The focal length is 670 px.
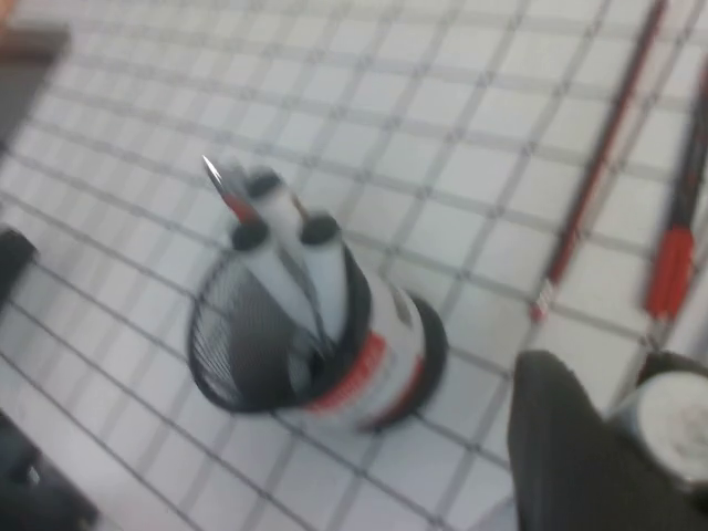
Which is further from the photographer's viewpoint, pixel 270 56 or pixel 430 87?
pixel 270 56

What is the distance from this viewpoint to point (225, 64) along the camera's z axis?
22.55 inches

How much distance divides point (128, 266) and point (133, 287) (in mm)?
23

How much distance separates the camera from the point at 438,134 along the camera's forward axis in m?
0.415

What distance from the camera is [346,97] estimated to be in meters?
0.472

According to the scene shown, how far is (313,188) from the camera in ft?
1.494

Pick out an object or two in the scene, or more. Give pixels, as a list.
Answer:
- holder [227,361]

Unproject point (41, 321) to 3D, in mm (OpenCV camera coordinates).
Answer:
(-260, 42, 578)

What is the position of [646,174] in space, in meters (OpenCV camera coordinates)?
(0.147, -0.048, 0.329)

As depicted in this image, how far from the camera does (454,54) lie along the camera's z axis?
1.417 feet

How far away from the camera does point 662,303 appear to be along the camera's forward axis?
0.975 ft

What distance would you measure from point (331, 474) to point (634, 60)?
0.275 m

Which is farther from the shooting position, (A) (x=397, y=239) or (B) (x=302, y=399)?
(A) (x=397, y=239)

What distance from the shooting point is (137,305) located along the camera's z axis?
1.680 ft

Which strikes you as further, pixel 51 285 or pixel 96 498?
pixel 51 285

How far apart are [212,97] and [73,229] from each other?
0.177 m

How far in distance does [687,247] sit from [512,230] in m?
0.087

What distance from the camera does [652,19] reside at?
362 millimetres
